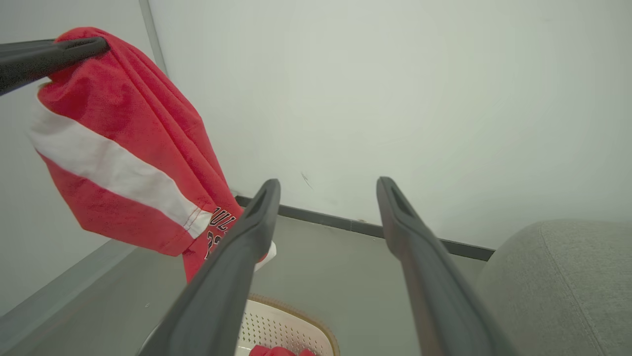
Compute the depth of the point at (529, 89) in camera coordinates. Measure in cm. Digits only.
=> 48.5
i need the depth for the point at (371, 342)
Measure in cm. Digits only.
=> 55.8
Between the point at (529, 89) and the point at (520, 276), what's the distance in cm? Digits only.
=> 38.0
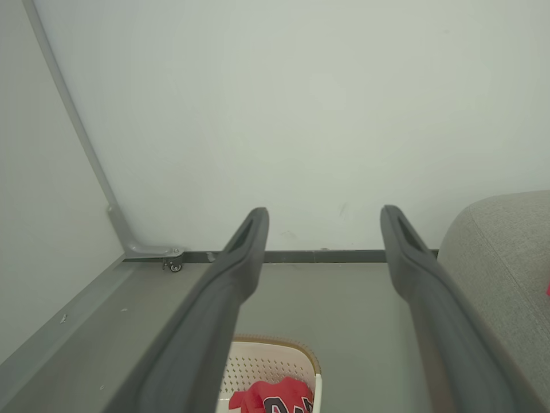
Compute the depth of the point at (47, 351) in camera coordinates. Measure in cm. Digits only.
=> 78.8
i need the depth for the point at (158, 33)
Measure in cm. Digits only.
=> 76.0
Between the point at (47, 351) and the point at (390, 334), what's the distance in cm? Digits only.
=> 89.3
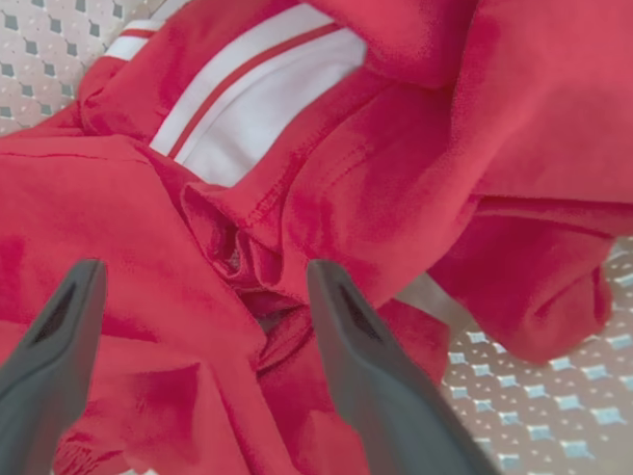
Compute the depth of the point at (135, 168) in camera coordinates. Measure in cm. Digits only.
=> 18.1
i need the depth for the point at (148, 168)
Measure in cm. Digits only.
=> 18.5
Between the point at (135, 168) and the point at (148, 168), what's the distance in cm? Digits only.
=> 0.5
